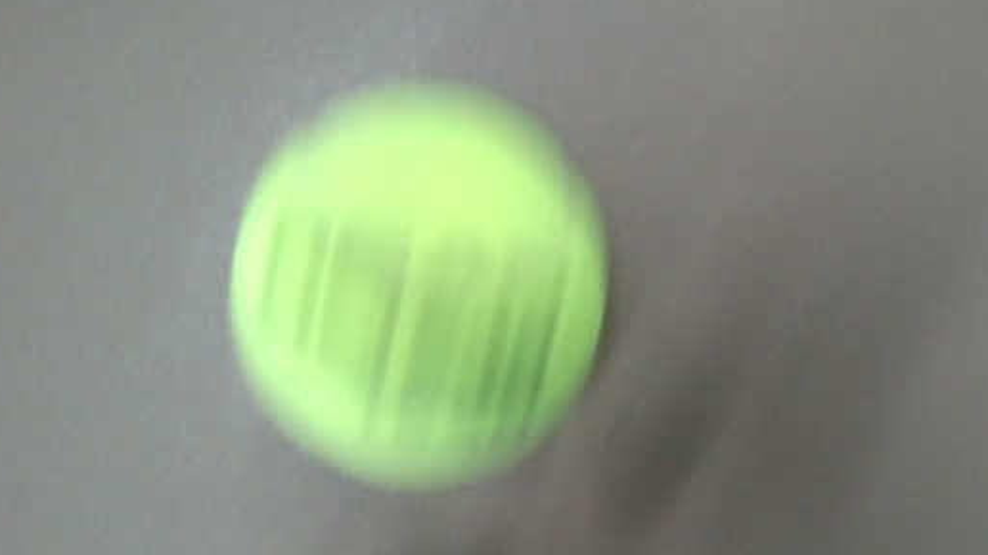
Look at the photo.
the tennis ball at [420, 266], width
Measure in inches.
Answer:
3.2
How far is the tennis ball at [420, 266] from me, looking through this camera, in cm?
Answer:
15.4
